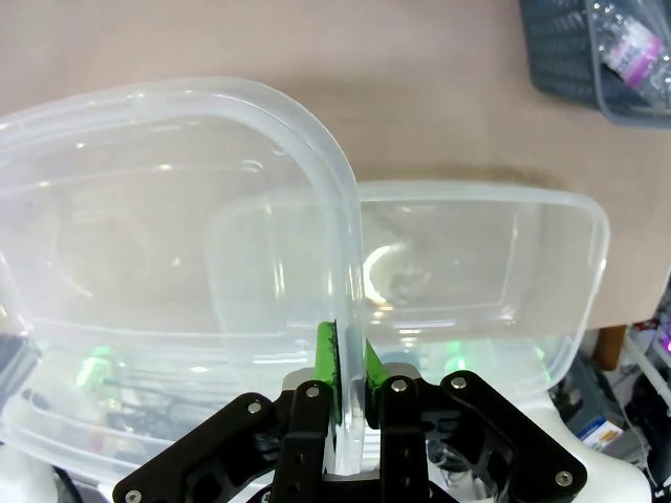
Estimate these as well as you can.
the point at (x=427, y=123) to the point at (x=578, y=85) depth separation - 100 millimeters
the point at (x=568, y=296) to the point at (x=386, y=88) depth separation - 84 millimeters
the point at (x=623, y=234) to the point at (x=282, y=77) depth separation - 52 millimeters
